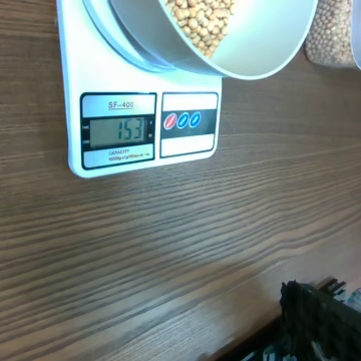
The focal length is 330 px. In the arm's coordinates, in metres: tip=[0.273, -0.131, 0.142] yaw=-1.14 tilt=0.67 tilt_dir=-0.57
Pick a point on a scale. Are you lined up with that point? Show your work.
Scale: pixel (136, 129)
Going straight down, the gripper lands at: (10, 208)
Error right in the image ≈ 0.092 m
Error up in the image ≈ 0.057 m
Image right, in the arm's axes = (cos(yaw), sin(yaw)) = (cos(-1.14), sin(-1.14)) = (0.418, -0.909)
Image up, in the arm's axes = (-sin(yaw), cos(yaw)) = (0.909, 0.418)
Move = error right × image right + error up × image up = 0.092 × (0.418, -0.909) + 0.057 × (0.909, 0.418) = (0.090, -0.060) m
Goal = tip + move = (0.273, -0.131) + (0.090, -0.060) = (0.363, -0.191) m
Distance to move = √(0.090² + (-0.060)²) = 0.108 m
Lined up (within 0.02 m)? 0.108 ≥ 0.02, so no
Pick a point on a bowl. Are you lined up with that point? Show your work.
Bowl: pixel (248, 61)
Going straight down, the gripper lands at: (10, 208)
Error right in the image ≈ 0.143 m
Error up in the image ≈ 0.103 m
Image right, in the arm's axes = (cos(yaw), sin(yaw)) = (cos(-1.14), sin(-1.14)) = (0.418, -0.909)
Image up, in the arm's axes = (-sin(yaw), cos(yaw)) = (0.909, 0.418)
Move = error right × image right + error up × image up = 0.143 × (0.418, -0.909) + 0.103 × (0.909, 0.418) = (0.153, -0.087) m
Goal = tip + move = (0.273, -0.131) + (0.153, -0.087) = (0.426, -0.218) m
Distance to move = √(0.153² + (-0.087)²) = 0.176 m
Lined up (within 0.02 m)? 0.176 ≥ 0.02, so no
